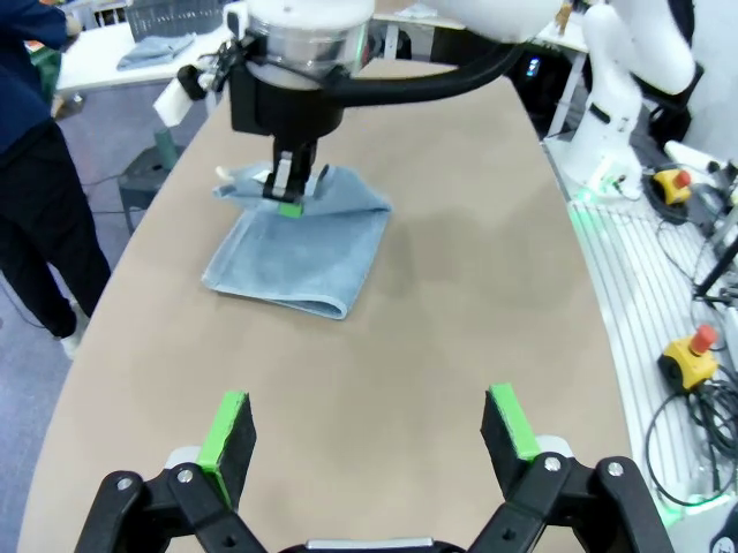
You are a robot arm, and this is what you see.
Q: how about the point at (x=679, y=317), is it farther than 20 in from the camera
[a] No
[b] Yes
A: [b] Yes
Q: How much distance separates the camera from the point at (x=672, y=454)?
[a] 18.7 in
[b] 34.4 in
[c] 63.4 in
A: [a] 18.7 in
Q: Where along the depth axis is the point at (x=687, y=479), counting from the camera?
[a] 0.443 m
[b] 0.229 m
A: [a] 0.443 m
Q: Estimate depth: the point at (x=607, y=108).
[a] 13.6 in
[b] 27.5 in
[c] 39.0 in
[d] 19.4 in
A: [b] 27.5 in
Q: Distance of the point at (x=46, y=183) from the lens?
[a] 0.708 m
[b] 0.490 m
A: [a] 0.708 m
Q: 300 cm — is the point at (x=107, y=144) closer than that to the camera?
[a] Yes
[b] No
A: [a] Yes
